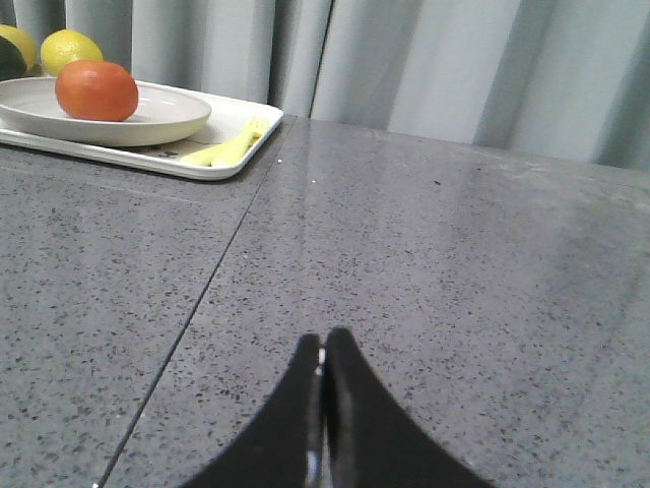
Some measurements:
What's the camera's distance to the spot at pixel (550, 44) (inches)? 23.8 inches or so.
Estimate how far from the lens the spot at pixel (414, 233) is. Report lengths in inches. Approximately 14.9 inches.
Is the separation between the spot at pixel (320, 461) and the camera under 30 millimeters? No
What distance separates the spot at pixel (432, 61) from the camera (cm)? Estimated at 62.5 centimeters.
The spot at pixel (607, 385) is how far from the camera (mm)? Roughly 245 millimeters.
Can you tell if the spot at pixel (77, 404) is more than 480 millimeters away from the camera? No
